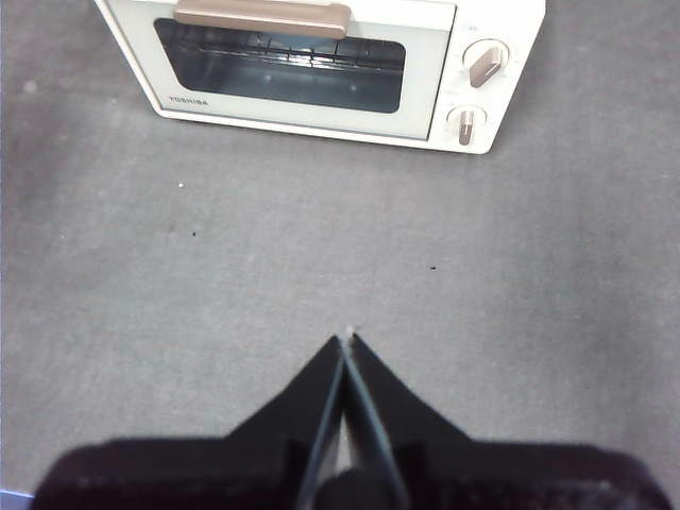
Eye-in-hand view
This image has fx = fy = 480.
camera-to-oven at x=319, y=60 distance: 0.43 m
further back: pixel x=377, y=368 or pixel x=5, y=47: pixel x=5, y=47
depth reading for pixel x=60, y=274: 0.47 m
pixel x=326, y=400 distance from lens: 0.09 m
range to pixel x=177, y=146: 0.54 m
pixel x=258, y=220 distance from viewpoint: 0.50 m
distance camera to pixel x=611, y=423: 0.43 m
